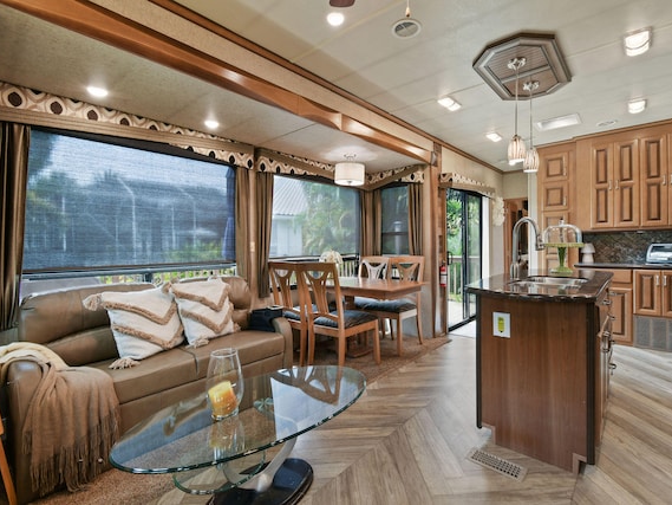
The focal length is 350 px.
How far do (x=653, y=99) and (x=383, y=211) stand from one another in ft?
10.2

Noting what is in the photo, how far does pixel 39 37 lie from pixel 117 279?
171 centimetres

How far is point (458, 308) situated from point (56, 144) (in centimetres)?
529

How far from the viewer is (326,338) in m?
4.12

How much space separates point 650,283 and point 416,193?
2.78 metres

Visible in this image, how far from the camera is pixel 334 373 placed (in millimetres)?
2031

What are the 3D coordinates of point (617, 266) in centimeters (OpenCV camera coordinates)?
(327, 17, 394)

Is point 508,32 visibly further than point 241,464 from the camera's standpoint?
Yes

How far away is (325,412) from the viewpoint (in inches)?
63.0

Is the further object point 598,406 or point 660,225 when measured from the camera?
point 660,225

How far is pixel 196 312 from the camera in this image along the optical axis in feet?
8.72

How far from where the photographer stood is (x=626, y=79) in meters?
2.88

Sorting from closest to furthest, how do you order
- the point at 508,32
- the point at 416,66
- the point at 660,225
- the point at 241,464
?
the point at 241,464
the point at 508,32
the point at 416,66
the point at 660,225

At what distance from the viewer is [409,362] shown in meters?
3.53

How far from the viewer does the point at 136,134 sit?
9.30 ft

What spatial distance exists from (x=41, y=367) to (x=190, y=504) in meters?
1.00

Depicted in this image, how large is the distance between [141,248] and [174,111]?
45.3 inches

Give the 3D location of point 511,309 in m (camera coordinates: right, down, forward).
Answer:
(1.01, 0.33, 1.98)

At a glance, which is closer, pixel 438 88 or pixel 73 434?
pixel 73 434

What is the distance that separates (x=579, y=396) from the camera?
1.77 m

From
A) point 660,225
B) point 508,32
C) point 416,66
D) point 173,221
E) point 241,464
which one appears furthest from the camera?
point 660,225

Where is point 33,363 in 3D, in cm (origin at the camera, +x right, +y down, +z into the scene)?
(-151, 55, 181)

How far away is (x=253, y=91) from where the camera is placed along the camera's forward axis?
2.41 m
